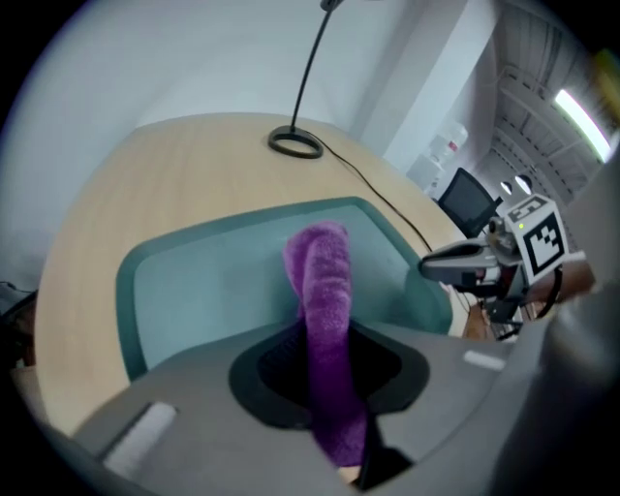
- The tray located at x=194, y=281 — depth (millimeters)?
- Around 105 mm.
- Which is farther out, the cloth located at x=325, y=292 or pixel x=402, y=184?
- Pixel x=402, y=184.
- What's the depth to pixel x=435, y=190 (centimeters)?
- Around 141.4 cm.
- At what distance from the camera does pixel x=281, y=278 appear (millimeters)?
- Around 133 mm.
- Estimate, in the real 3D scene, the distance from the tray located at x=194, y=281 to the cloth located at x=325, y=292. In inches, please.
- Around 4.4 in.
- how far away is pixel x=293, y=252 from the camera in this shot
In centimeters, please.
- Around 11.0 cm.
